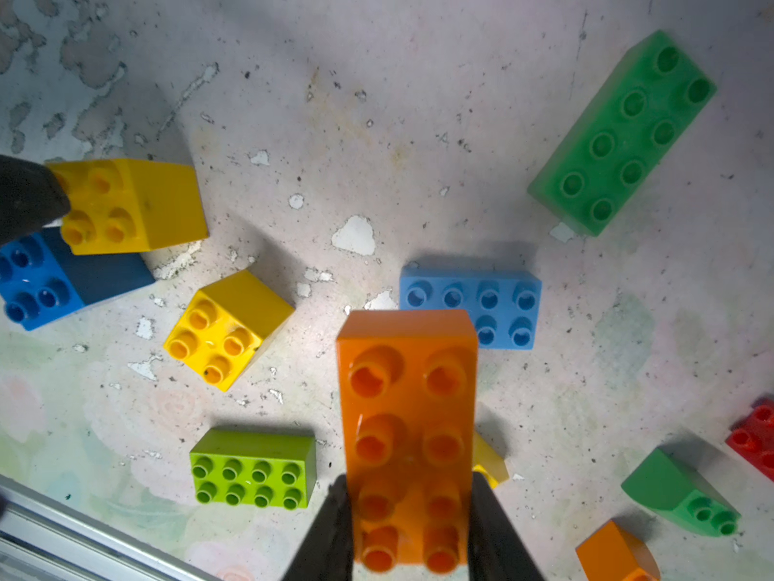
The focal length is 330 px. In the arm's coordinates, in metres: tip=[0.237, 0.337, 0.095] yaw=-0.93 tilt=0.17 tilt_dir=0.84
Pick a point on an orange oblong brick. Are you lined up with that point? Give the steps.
Orange oblong brick: at (406, 391)
Spot straight below the gripper: (404, 487)
Gap right in the picture ≈ 0.000 m
Gap up in the picture ≈ 0.037 m
Picture right, in the arm's axes = (cos(yaw), sin(yaw)) = (cos(-0.93), sin(-0.93)) = (0.598, -0.802)
Picture up, in the arm's axes = (-sin(yaw), cos(yaw)) = (0.802, 0.598)
Move = gap right · picture right + gap up · picture up = 0.000 · (0.598, -0.802) + 0.037 · (0.802, 0.598) = (0.030, 0.022) m
Target = tip + move = (0.237, 0.337) + (0.030, 0.022) = (0.267, 0.359) m
Length of the move = √(0.030² + 0.022²) = 0.037 m
Lined up (within 0.02 m)? 0.037 ≥ 0.02, so no
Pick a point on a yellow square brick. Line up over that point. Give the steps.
Yellow square brick: at (134, 207)
Spot straight below the gripper: (404, 487)
Gap right in the picture ≈ -0.104 m
Gap up in the picture ≈ 0.071 m
Picture right, in the arm's axes = (cos(yaw), sin(yaw)) = (cos(-0.93), sin(-0.93)) = (0.598, -0.802)
Picture up, in the arm's axes = (-sin(yaw), cos(yaw)) = (0.802, 0.598)
Move = gap right · picture right + gap up · picture up = -0.104 · (0.598, -0.802) + 0.071 · (0.802, 0.598) = (-0.005, 0.126) m
Target = tip + move = (0.237, 0.337) + (-0.005, 0.126) = (0.232, 0.463) m
Length of the move = √((-0.005)² + 0.126²) = 0.126 m
Lined up already (within 0.02 m)? 0.126 ≥ 0.02, so no
